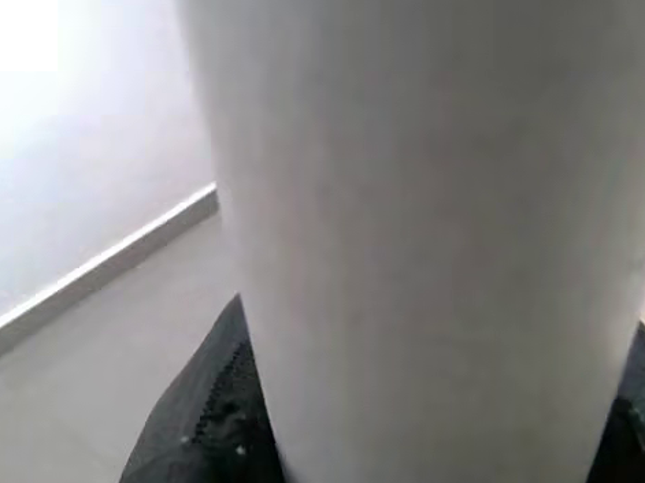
Where along the depth axis is pixel x=512, y=148, counting from the camera? Answer: 50 mm or so.
Tell me how far into the scene pixel x=211, y=413 sits, measured from the camera. Answer: The depth is 70 mm.
Pixel x=285, y=482 — depth? Answer: Looks like 66 mm.
What is the distance between the camera and the leg located at x=447, y=170? Answer: 52 mm.
how far is pixel x=271, y=152 from the leg located at x=447, y=170 in real life Answer: Close to 18 mm.
Please report the distance between the lens and pixel x=281, y=225. Answer: Looks like 62 mm.
